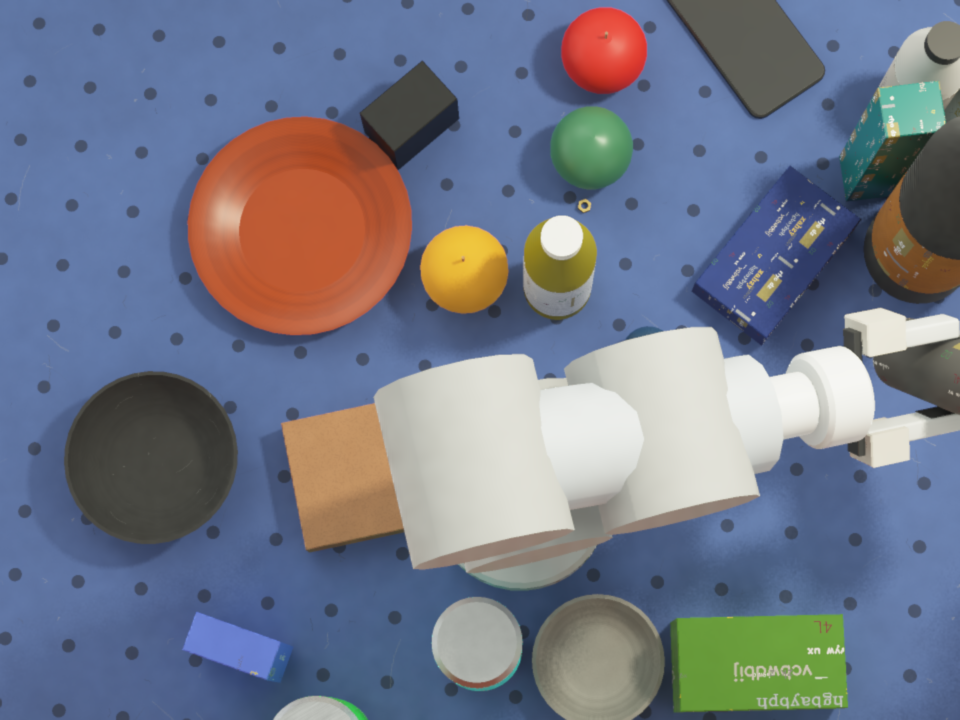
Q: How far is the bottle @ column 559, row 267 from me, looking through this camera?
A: Approx. 1.49 m.
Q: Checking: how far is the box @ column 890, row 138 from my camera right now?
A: Approx. 1.46 m.
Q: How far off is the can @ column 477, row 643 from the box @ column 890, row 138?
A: Approx. 0.47 m.
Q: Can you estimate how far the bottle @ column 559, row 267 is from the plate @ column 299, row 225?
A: Approx. 0.26 m.
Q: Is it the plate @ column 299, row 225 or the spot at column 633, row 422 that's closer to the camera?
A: The spot at column 633, row 422.
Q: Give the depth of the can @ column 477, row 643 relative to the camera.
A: Approx. 1.46 m.
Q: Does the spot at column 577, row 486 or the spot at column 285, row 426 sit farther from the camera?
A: The spot at column 285, row 426.
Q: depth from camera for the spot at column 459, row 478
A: Approx. 1.24 m.
